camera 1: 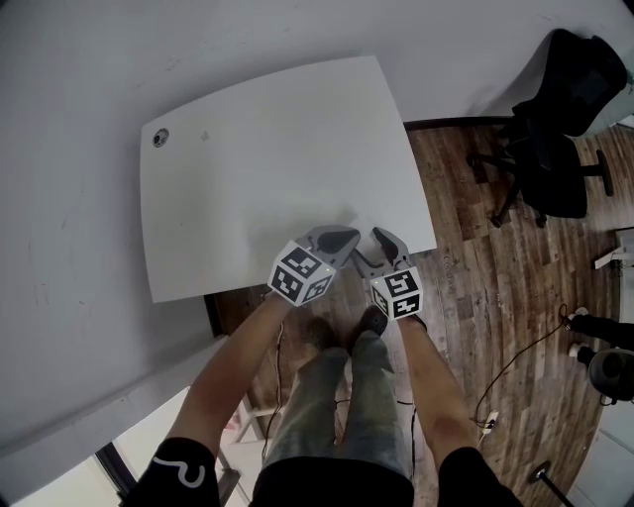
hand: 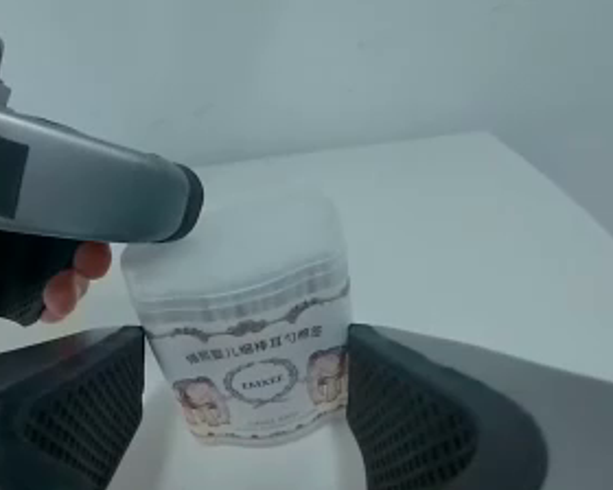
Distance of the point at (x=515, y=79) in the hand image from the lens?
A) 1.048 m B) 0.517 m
B) 0.517 m

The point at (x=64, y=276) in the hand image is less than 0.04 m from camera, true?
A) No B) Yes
A) No

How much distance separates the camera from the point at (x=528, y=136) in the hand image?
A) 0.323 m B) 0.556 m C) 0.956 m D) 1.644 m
B) 0.556 m

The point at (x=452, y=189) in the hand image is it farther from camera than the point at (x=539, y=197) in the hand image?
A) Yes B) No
A) Yes

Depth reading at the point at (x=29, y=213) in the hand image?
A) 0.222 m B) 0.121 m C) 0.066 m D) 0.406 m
C) 0.066 m

